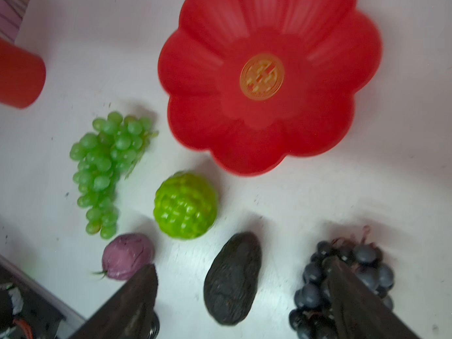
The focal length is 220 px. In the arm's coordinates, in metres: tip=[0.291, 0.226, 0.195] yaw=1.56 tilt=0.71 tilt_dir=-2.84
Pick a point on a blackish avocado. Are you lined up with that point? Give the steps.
Blackish avocado: at (232, 280)
Going straight down, the gripper lands at: (285, 226)
Error right in the picture ~ -0.051 m
Error up in the picture ~ -0.046 m
Picture right, in the arm's axes = (cos(yaw), sin(yaw)) = (cos(1.56), sin(1.56)) = (0.011, 1.000)
Picture up, in the arm's axes = (-sin(yaw), cos(yaw)) = (-1.000, 0.011)
Move = error right * picture right + error up * picture up = -0.051 * (0.011, 1.000) + (-0.046) * (-1.000, 0.011) = (0.045, -0.052) m
Goal = tip + move = (0.291, 0.226) + (0.045, -0.052) = (0.336, 0.174) m
Distance to move = sqrt(0.045**2 + (-0.052)**2) = 0.069 m
Lined up (within 0.02 m)? 0.069 >= 0.02, so no
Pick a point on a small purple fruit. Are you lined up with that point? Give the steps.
Small purple fruit: at (127, 256)
Going straight down, the gripper lands at: (285, 226)
Error right in the picture ~ -0.189 m
Error up in the picture ~ -0.036 m
Picture right, in the arm's axes = (cos(yaw), sin(yaw)) = (cos(1.56), sin(1.56)) = (0.011, 1.000)
Picture up, in the arm's axes = (-sin(yaw), cos(yaw)) = (-1.000, 0.011)
Move = error right * picture right + error up * picture up = -0.189 * (0.011, 1.000) + (-0.036) * (-1.000, 0.011) = (0.034, -0.189) m
Goal = tip + move = (0.291, 0.226) + (0.034, -0.189) = (0.325, 0.037) m
Distance to move = sqrt(0.034**2 + (-0.189)**2) = 0.192 m
Lined up (within 0.02 m)? 0.192 >= 0.02, so no
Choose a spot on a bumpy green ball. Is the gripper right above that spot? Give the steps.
Bumpy green ball: at (185, 205)
Going straight down, the gripper lands at: (285, 226)
Error right in the picture ~ -0.103 m
Error up in the picture ~ 0.024 m
Picture right, in the arm's axes = (cos(yaw), sin(yaw)) = (cos(1.56), sin(1.56)) = (0.011, 1.000)
Picture up, in the arm's axes = (-sin(yaw), cos(yaw)) = (-1.000, 0.011)
Move = error right * picture right + error up * picture up = -0.103 * (0.011, 1.000) + 0.024 * (-1.000, 0.011) = (-0.025, -0.103) m
Goal = tip + move = (0.291, 0.226) + (-0.025, -0.103) = (0.266, 0.123) m
Distance to move = sqrt((-0.025)**2 + (-0.103)**2) = 0.106 m
Lined up (within 0.02 m)? 0.106 >= 0.02, so no
